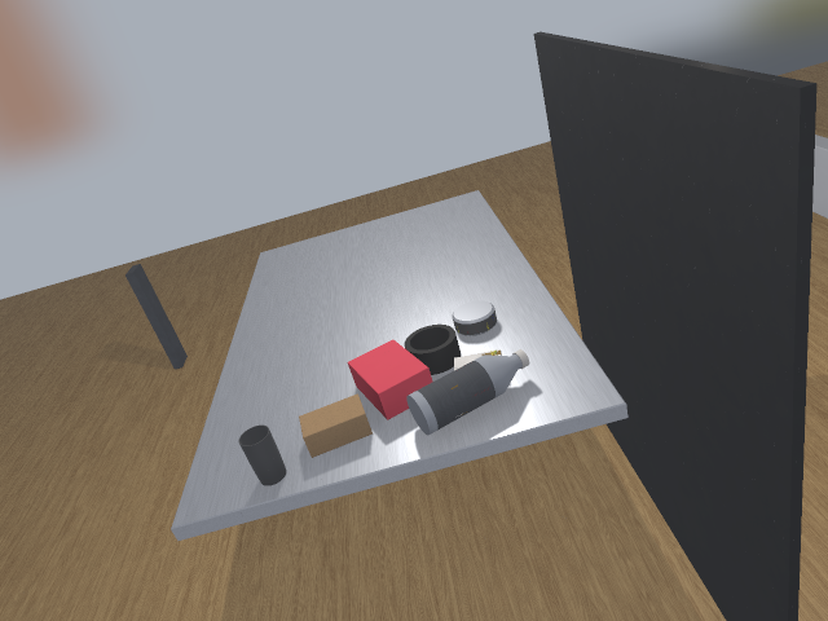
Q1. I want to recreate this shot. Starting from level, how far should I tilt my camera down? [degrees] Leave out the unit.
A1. 27

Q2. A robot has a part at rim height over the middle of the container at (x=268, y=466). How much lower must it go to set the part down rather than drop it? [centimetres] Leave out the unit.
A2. 7.8

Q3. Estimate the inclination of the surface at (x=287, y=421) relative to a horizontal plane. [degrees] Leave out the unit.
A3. 0

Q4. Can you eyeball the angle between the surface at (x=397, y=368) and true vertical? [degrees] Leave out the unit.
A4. 90

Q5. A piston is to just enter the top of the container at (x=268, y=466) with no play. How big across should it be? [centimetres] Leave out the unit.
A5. 4.6

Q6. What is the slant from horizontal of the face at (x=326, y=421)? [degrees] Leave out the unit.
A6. 1

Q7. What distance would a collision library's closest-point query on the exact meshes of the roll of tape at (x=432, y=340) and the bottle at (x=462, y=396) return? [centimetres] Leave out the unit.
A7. 8.5

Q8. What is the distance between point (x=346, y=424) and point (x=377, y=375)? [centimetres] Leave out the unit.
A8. 10.9

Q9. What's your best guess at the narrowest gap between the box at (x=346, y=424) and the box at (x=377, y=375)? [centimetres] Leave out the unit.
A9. 2.1

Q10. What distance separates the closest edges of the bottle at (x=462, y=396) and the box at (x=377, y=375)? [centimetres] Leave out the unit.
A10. 3.8

